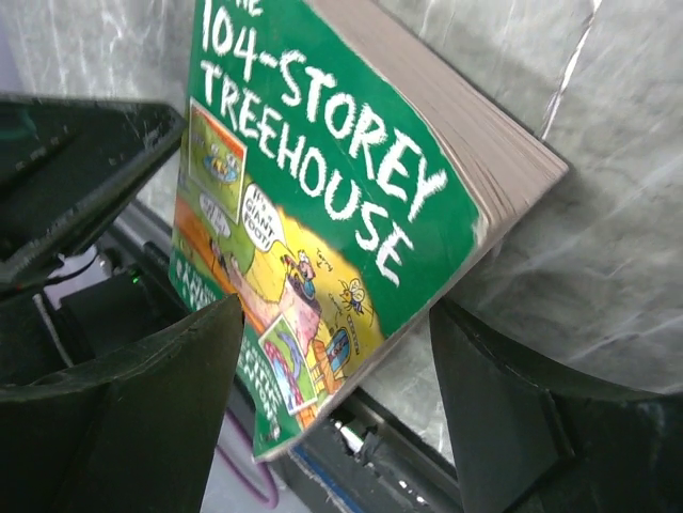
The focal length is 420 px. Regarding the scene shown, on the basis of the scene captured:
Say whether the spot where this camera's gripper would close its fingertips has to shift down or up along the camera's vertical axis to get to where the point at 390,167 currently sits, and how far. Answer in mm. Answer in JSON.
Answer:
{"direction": "up", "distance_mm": 41}

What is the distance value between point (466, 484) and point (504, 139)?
85 millimetres

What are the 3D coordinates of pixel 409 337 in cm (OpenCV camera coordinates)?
(2.4, 3.3, 16.8)

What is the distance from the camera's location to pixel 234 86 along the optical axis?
0.471 feet

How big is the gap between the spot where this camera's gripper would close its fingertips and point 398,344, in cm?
4.1

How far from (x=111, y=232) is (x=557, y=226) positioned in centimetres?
37.4

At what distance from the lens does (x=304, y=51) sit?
0.115 m

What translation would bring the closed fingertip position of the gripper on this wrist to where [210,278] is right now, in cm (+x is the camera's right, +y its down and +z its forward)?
(-6.4, -0.7, 5.9)

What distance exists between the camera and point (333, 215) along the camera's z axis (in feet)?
0.419

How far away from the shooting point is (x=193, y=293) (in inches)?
9.11

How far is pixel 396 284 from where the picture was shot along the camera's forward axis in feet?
0.383

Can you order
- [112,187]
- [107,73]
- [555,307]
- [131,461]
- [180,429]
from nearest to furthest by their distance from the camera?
[131,461] < [180,429] < [555,307] < [112,187] < [107,73]

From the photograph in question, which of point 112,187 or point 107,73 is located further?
point 107,73

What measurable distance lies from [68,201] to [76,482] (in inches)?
4.55

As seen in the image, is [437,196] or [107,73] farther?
[107,73]

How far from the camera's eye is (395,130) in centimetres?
10.3

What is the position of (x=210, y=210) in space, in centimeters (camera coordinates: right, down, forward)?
(-6.2, -2.0, 18.6)

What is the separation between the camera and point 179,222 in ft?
0.704

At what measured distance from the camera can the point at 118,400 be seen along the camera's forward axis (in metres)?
0.071

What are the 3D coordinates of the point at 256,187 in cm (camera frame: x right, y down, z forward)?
(-3.4, -2.4, 15.3)

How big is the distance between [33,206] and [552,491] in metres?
0.171

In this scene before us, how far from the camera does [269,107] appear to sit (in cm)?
13.3

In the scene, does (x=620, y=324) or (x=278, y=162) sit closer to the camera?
(x=620, y=324)

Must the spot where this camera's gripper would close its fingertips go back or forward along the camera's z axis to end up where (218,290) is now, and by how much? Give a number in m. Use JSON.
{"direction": "forward", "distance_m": 0.056}

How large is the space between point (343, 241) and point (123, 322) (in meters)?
0.255

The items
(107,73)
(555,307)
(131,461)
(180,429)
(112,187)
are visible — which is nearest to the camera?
(131,461)

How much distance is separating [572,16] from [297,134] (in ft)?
0.250
